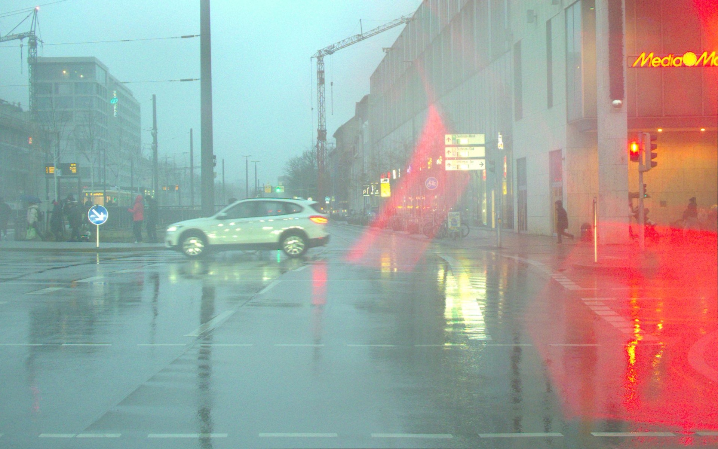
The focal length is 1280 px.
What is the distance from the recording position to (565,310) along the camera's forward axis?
56.3 metres

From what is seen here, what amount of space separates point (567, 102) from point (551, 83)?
133 inches

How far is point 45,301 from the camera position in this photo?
1537 inches

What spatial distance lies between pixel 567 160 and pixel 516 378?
32.1ft

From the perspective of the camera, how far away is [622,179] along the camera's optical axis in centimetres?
4499

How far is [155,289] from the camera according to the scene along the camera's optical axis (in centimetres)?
3962

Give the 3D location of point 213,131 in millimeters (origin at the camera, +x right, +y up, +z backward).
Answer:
(-5097, 3142, -45675)

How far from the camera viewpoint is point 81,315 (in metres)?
39.1

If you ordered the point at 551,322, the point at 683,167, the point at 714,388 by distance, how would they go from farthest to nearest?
the point at 551,322 → the point at 683,167 → the point at 714,388

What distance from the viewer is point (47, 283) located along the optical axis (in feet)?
128

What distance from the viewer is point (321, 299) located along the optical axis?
3397 centimetres

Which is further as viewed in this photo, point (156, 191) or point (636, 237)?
point (636, 237)

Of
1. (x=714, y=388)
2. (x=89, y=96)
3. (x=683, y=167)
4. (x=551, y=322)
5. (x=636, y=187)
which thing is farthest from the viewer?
(x=551, y=322)

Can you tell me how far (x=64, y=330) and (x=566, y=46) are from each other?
88.5 ft

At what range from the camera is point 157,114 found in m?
39.6

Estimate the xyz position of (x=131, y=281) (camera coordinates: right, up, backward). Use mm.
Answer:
(-6945, -1892, -39518)

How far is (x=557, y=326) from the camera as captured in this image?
56.2 m

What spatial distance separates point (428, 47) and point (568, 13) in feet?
23.1

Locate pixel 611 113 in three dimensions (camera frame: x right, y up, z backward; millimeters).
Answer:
(9046, 3730, -45449)

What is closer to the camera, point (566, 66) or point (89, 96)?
point (89, 96)

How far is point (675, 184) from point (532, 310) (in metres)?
9.04

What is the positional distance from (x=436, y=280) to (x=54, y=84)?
19.8m

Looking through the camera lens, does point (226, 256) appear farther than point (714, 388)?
Yes
